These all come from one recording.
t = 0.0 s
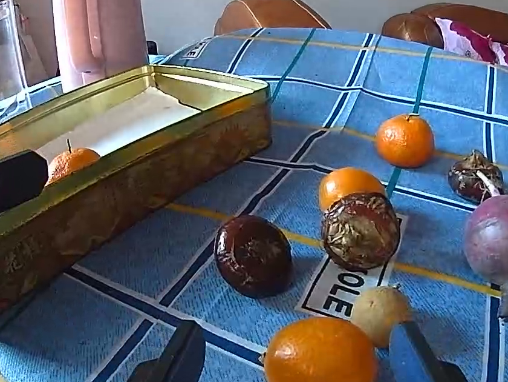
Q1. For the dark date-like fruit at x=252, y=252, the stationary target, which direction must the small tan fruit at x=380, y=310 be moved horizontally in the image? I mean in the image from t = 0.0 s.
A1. Left.

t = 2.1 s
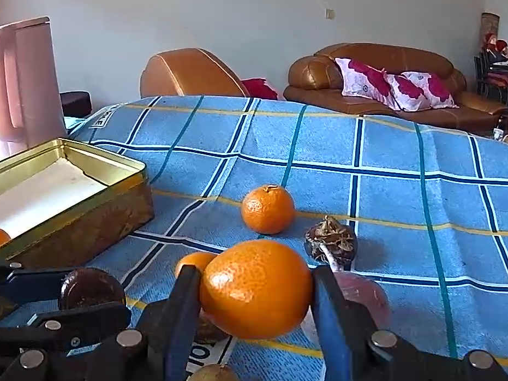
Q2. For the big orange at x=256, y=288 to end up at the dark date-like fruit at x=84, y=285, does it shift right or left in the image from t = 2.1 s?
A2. Left.

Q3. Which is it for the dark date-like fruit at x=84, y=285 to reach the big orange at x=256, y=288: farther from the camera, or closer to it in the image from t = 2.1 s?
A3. Closer.

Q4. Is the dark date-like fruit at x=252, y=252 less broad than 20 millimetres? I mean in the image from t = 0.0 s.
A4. No.

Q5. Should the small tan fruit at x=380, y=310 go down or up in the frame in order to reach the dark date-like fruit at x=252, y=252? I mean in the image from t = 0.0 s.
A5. Up.

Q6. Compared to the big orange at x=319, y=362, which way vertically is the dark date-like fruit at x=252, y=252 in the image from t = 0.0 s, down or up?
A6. Up.

